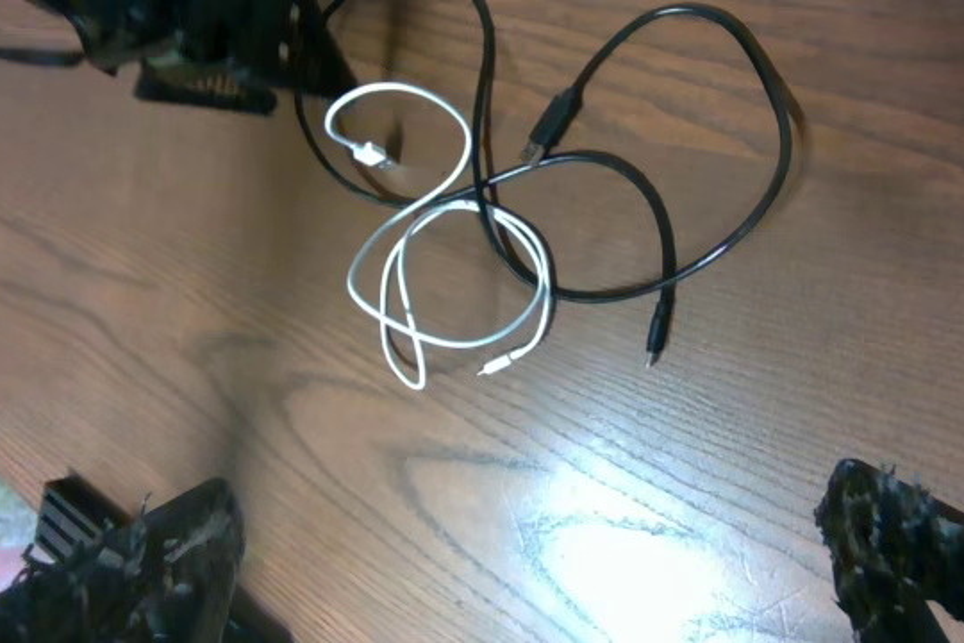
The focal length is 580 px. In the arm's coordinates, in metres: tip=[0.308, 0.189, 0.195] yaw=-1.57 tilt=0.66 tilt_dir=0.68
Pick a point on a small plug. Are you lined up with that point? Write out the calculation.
Small plug: at (563, 108)
Going straight down, the gripper lands at: (706, 419)
Gap right in the image: about -0.067 m
Gap up in the image: about 0.161 m
Image right, in the arm's axes = (cos(yaw), sin(yaw)) = (cos(-1.57), sin(-1.57)) = (0.001, -1.000)
Image up, in the arm's axes = (-sin(yaw), cos(yaw)) = (1.000, 0.001)
Move = gap right * image right + gap up * image up = -0.067 * (0.001, -1.000) + 0.161 * (1.000, 0.001) = (0.161, 0.067) m
Goal = tip + move = (0.308, 0.189) + (0.161, 0.067) = (0.469, 0.256) m
Length of the move = sqrt(0.161^2 + 0.067^2) = 0.174 m
Lined up (within 0.02 m)? 0.174 >= 0.02, so no
